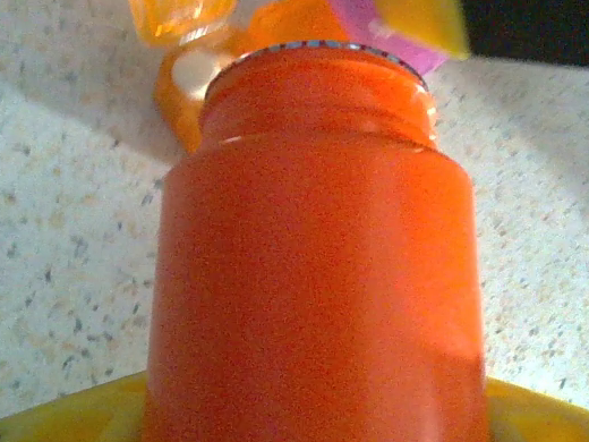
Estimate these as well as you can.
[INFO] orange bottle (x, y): x=310, y=298
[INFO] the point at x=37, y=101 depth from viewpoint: 11.5 cm
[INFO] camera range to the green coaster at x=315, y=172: Can't see any green coaster
